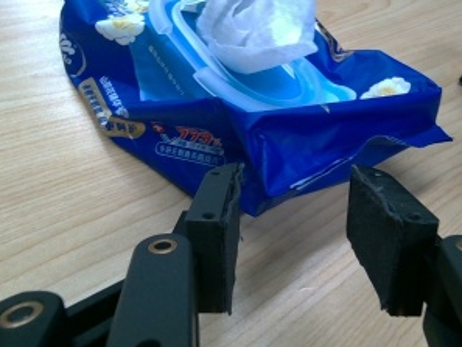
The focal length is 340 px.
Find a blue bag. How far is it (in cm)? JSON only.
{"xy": [282, 120], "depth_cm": 10.8}
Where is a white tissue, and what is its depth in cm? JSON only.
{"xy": [255, 33], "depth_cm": 14.8}
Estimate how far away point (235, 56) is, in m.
0.148
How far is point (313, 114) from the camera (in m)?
0.114
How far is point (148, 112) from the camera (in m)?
0.135
